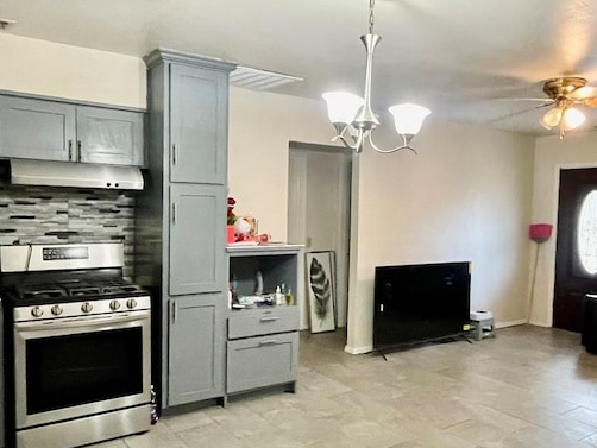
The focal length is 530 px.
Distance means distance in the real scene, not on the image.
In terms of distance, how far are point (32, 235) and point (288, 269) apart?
5.95ft

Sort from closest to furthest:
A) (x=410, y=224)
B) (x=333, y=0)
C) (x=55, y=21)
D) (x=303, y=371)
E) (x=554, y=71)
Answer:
(x=333, y=0)
(x=55, y=21)
(x=554, y=71)
(x=303, y=371)
(x=410, y=224)

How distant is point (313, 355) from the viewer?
505cm

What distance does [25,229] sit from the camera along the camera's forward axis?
3.51 m

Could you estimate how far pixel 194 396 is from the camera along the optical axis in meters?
3.60

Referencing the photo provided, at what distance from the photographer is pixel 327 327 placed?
19.9ft

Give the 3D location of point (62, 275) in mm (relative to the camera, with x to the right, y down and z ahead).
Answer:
(-1567, 341, 3559)

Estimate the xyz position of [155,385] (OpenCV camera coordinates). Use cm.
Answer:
(-95, 107, 350)

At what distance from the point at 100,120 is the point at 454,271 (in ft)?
12.2

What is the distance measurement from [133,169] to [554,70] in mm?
2971

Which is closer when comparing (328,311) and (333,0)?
(333,0)

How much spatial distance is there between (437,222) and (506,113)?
4.36ft

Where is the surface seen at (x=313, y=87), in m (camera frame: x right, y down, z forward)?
(0.12, -1.12, 4.34)

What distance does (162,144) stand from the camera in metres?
3.49

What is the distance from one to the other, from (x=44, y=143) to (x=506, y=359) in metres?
4.37

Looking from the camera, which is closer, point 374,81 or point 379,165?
point 374,81

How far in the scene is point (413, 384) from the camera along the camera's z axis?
168 inches

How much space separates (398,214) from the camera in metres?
5.43

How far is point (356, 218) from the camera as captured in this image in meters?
5.18

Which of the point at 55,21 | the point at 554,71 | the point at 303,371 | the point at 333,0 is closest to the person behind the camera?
the point at 333,0

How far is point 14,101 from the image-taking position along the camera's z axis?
10.6 feet

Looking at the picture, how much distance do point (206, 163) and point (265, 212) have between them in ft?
3.44

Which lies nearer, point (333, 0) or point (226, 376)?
point (333, 0)
